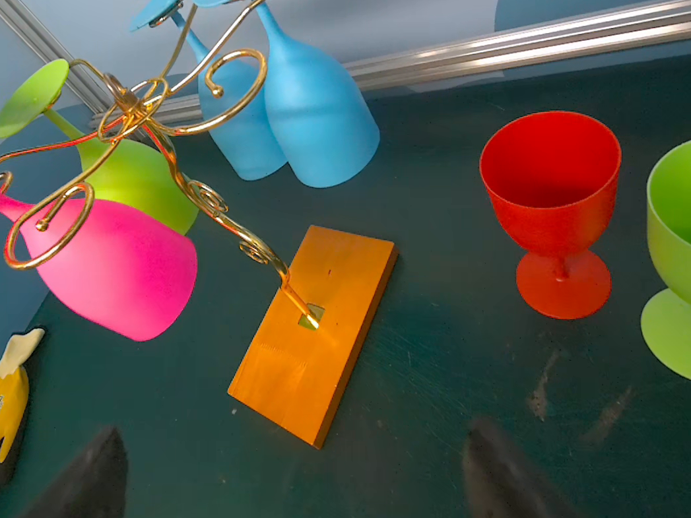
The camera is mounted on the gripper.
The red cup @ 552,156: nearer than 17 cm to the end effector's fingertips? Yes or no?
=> No
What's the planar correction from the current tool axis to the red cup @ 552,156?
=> 20.6 cm right / 3.9 cm down
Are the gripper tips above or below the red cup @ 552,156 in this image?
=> Below
